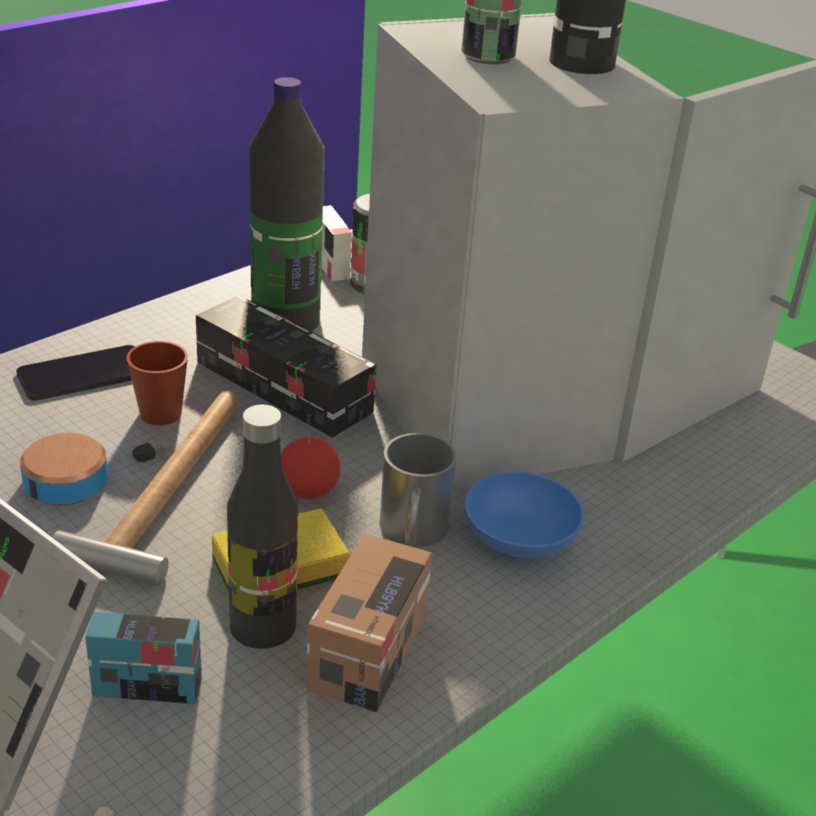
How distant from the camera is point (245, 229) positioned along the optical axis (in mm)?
1982

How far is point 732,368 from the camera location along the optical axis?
4.653ft

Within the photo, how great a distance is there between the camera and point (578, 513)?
122.6cm

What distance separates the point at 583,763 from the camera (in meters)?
2.064

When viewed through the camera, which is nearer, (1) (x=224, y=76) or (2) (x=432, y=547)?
(2) (x=432, y=547)

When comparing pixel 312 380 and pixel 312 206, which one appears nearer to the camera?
pixel 312 380

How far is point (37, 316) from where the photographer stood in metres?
1.771

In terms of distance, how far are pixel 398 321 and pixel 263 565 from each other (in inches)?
15.59

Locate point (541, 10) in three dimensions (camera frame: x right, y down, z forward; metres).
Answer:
(0.623, -1.858, 5.722)

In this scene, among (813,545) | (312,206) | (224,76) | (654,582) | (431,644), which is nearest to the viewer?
(431,644)

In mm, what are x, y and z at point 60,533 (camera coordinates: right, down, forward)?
(-328, 118, 1158)

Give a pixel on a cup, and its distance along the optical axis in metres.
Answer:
[156,385], 1.318 metres

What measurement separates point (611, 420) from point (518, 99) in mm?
386

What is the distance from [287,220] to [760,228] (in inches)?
21.09

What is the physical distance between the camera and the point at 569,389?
1.274m

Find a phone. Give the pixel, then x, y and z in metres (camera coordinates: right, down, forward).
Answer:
(75, 373), at (-0.385, -0.040, 1.417)

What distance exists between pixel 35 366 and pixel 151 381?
0.193m

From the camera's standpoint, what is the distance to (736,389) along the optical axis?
1451mm

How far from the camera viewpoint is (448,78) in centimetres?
113.1
